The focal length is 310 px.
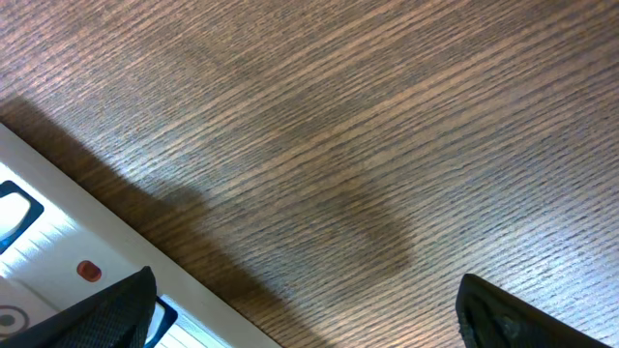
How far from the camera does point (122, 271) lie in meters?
0.100

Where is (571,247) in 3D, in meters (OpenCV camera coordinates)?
(0.095, 0.027, 0.112)

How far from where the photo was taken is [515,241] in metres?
0.113

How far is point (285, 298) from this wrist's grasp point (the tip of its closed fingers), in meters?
0.028

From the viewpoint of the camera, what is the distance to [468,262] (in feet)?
0.375

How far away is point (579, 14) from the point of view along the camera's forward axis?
0.104 meters

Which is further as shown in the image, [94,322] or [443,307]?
[443,307]

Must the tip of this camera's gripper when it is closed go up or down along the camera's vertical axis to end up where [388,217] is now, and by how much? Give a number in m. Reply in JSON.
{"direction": "up", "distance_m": 0.019}

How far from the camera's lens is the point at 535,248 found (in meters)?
0.112

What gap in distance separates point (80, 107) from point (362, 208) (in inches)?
4.30

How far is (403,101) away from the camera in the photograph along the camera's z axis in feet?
0.358

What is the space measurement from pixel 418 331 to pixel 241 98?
0.109 m

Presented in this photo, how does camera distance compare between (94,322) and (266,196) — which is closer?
(94,322)

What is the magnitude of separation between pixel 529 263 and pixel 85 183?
0.548 ft

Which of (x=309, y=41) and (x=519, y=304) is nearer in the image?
(x=519, y=304)

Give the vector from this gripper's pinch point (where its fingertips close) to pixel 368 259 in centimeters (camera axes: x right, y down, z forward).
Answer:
(2.3, -0.3, 2.1)

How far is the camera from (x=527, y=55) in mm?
106

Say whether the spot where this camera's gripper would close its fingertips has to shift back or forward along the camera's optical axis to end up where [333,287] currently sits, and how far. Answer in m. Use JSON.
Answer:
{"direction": "forward", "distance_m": 0.023}

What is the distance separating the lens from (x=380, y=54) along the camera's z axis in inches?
4.24

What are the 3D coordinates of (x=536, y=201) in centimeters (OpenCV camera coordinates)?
(8.2, 1.0, 11.1)

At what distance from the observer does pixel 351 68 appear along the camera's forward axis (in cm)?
10.9

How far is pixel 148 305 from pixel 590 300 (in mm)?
152

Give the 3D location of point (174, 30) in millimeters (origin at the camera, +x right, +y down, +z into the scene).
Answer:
(-47, -50, 110)

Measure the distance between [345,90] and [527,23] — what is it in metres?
0.065

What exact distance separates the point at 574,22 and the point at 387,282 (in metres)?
0.110
